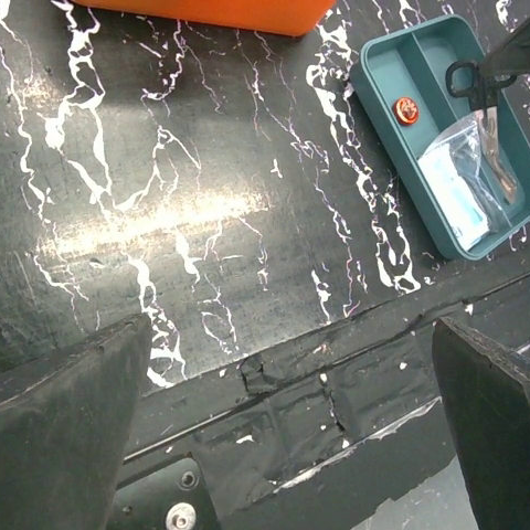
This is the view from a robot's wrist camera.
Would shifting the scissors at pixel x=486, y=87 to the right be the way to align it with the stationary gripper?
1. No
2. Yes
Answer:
1
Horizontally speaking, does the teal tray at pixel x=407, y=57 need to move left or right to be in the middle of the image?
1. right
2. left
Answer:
2
